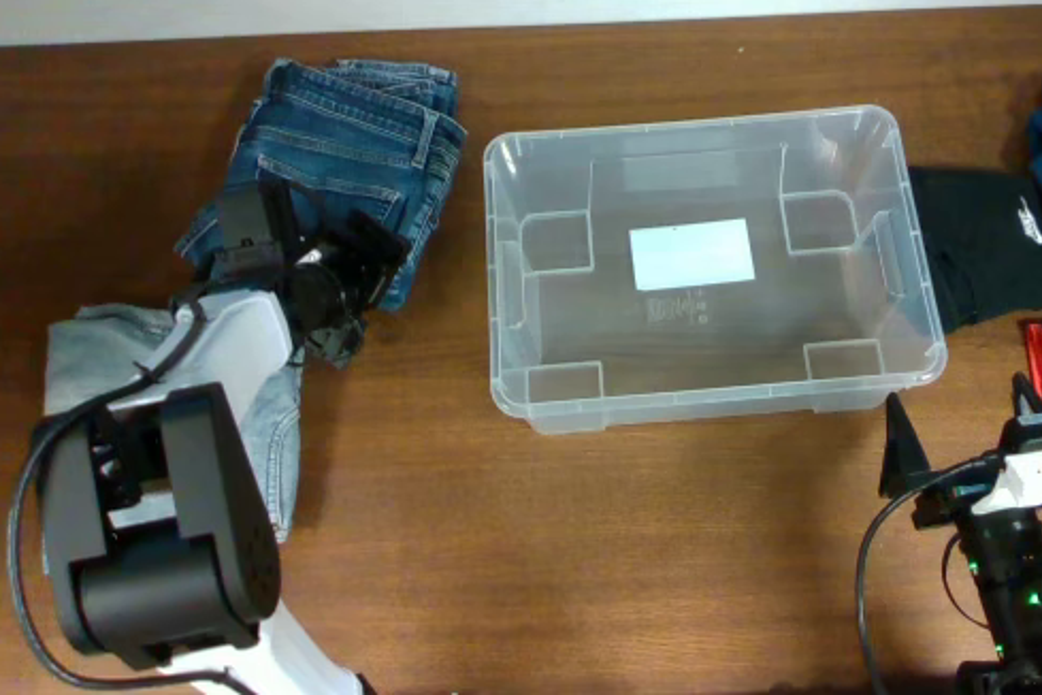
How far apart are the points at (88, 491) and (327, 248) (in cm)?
40.9
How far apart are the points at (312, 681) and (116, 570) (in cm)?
18.1
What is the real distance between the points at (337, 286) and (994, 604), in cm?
57.1
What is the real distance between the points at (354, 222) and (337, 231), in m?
0.026
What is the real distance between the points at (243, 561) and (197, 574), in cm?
2.2
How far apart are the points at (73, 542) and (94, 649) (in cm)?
5.6
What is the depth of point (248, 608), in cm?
48.5
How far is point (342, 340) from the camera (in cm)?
87.0
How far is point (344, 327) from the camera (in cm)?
86.8
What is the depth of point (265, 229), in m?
0.742
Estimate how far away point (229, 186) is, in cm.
74.0
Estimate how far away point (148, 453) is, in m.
0.515
